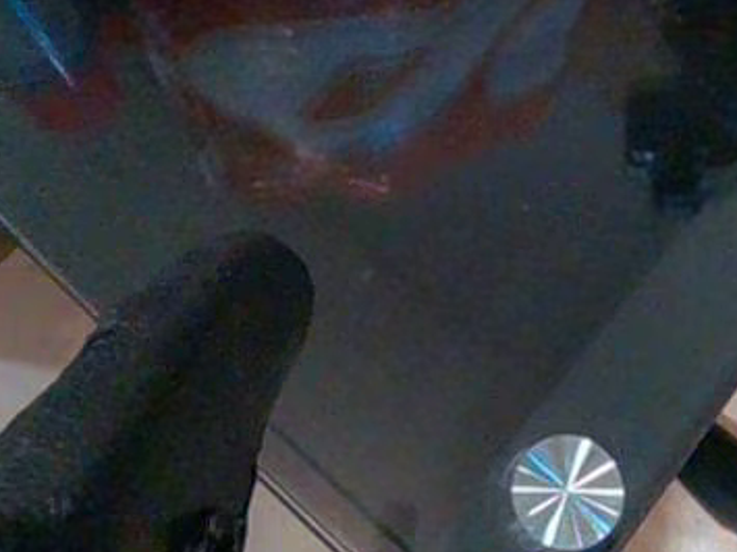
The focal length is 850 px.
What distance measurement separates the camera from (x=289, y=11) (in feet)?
0.951

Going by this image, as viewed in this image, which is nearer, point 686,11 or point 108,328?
point 108,328

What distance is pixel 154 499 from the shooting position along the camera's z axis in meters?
0.070

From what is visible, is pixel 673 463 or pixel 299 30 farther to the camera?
pixel 299 30

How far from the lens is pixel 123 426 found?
0.068 m

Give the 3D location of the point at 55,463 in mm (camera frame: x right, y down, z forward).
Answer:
(-22, 13, 65)

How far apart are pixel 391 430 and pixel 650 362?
0.072 metres

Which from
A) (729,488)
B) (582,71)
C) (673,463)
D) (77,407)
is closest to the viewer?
(77,407)

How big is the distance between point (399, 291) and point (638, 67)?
10.6 cm

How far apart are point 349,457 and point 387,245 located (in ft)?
0.197

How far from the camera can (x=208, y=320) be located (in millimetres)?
80

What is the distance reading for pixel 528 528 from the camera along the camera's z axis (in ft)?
0.697

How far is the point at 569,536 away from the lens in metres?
0.210

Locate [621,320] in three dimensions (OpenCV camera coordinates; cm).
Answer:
(7.0, 1.3, 22.8)

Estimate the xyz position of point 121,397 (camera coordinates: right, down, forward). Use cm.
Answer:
(-1.9, 0.9, 7.0)

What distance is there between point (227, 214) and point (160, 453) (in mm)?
191

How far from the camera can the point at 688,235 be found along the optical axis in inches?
9.17

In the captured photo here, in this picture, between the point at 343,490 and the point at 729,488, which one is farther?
the point at 729,488

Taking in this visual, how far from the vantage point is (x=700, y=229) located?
0.233 m

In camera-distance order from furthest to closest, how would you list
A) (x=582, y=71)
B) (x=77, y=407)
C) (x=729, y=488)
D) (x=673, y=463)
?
(x=729, y=488)
(x=582, y=71)
(x=673, y=463)
(x=77, y=407)

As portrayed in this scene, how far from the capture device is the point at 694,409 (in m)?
0.215

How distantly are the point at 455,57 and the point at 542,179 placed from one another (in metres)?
0.055

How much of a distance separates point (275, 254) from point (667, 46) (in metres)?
0.204
